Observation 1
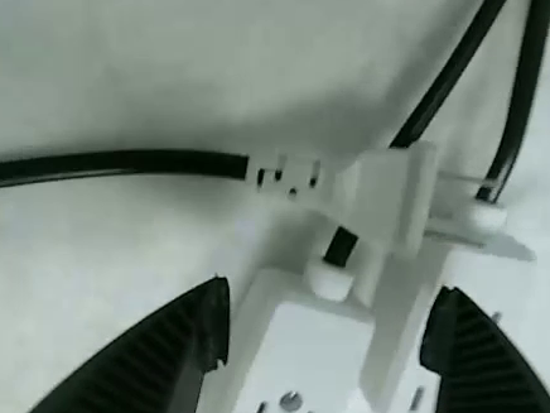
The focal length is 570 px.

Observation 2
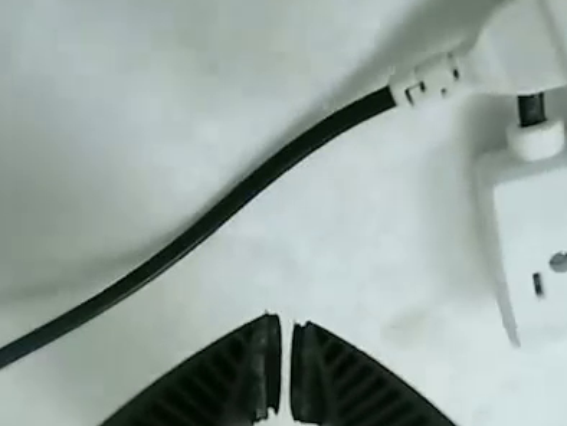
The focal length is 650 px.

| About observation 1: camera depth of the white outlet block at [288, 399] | 136 mm |
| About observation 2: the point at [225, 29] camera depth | 148 mm |
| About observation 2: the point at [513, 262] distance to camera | 150 mm |
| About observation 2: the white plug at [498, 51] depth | 134 mm |
